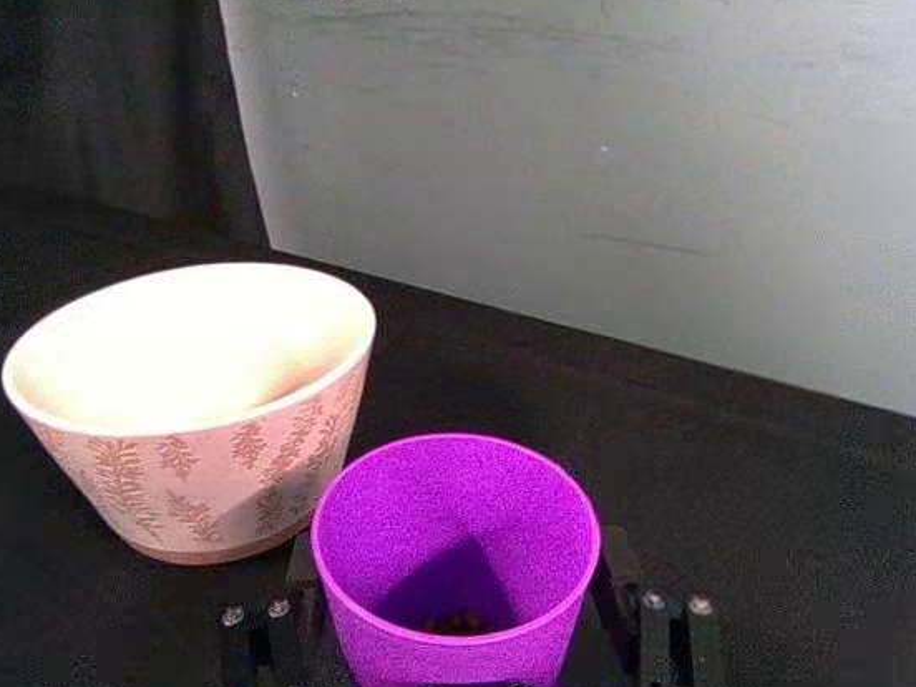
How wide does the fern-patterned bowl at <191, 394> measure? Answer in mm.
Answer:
108 mm
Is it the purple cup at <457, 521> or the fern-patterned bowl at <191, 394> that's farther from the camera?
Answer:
The fern-patterned bowl
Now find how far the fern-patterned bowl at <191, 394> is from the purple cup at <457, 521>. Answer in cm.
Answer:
18.8 cm
